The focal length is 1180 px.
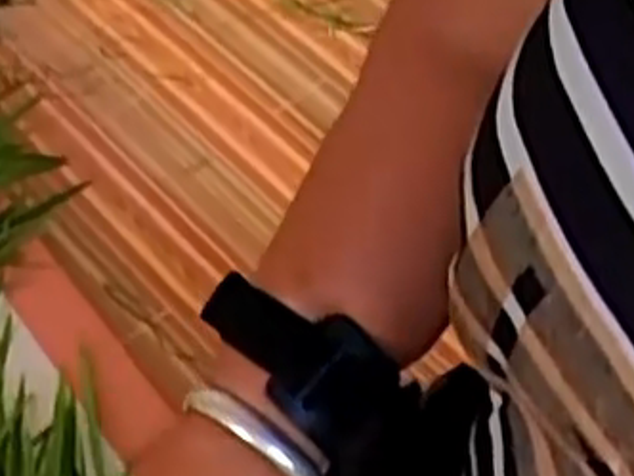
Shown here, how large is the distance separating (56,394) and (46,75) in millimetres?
1180

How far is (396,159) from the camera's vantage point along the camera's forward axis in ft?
1.299

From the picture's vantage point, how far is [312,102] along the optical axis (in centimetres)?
171.2

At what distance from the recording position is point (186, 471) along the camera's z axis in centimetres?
37.5

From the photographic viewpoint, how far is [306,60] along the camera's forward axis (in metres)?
1.728

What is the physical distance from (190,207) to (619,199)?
1.379m

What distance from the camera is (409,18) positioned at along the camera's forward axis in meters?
0.386

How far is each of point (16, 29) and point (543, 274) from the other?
5.259ft

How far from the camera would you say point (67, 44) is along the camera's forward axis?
1723 millimetres

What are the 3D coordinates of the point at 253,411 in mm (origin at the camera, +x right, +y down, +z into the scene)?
(-21, 55, 378)

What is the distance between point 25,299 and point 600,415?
0.441 metres

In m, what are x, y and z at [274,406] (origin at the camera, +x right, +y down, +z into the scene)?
(-0.014, 0.053, 0.378)

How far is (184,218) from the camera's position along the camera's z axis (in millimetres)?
1582

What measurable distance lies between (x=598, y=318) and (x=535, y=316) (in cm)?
1.9

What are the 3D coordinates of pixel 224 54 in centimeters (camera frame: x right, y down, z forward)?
(-13.5, -26.6, 169.1)

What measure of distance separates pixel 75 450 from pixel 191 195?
40.31 inches

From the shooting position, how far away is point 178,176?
1.590 m

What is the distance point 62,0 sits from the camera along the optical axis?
1765mm
